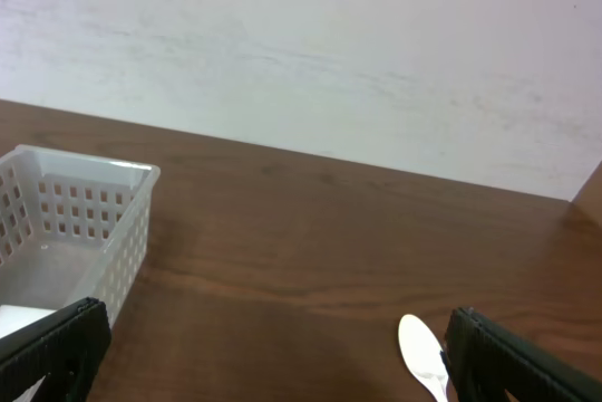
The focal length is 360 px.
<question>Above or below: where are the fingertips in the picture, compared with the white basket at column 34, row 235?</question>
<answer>The fingertips appear below the white basket at column 34, row 235 in the picture.</answer>
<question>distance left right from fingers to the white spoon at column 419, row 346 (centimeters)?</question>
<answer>12.4 centimeters right, more or less.</answer>
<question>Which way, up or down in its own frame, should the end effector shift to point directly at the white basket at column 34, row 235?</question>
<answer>The gripper should go down.</answer>
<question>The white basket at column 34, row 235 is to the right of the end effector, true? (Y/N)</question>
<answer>N</answer>
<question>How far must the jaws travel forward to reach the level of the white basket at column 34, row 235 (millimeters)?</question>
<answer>Around 217 millimeters forward.</answer>
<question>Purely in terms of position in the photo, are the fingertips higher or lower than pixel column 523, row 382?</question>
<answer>The fingertips are higher in the photo.</answer>
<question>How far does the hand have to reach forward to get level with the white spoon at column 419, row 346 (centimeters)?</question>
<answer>15.9 centimeters ahead.</answer>
